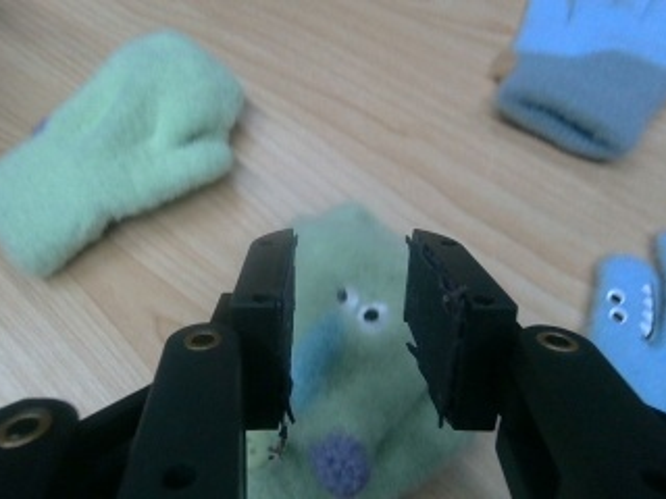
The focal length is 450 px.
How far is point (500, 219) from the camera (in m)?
0.179
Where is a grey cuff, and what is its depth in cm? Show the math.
Location: (585, 100)
Edge pixels: (516, 61), (646, 126)
Span in the image = √((646 - 516)² + (126 - 61)²) = 145 px
True span ≈ 6.0 cm
Depth = focal length × true span / span in the image = 450 × 6.0 / 145 = 18.6 cm
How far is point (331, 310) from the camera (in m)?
0.125
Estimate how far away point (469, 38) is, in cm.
23.2
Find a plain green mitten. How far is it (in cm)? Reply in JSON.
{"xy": [127, 146], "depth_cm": 17.6}
